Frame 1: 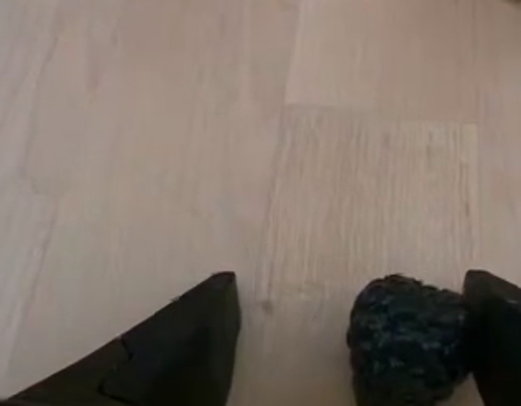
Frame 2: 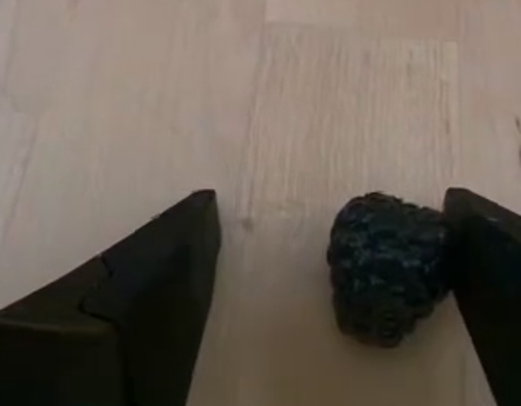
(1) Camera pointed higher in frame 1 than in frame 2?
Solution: yes
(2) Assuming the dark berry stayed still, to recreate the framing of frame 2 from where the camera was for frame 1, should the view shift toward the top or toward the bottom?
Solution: toward the bottom
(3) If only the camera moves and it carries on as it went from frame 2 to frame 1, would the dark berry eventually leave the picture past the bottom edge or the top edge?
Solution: the bottom edge
